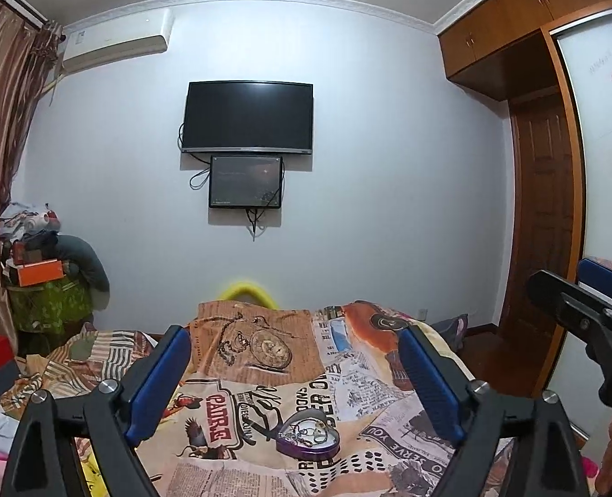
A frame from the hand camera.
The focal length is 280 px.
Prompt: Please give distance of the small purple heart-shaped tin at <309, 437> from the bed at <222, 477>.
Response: It's about 0.16 m.

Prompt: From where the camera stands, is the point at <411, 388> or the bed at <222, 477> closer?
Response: The bed at <222, 477> is in front.

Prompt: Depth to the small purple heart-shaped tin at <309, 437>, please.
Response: Close to 0.38 m.

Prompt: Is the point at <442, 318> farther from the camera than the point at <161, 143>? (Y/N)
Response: Y

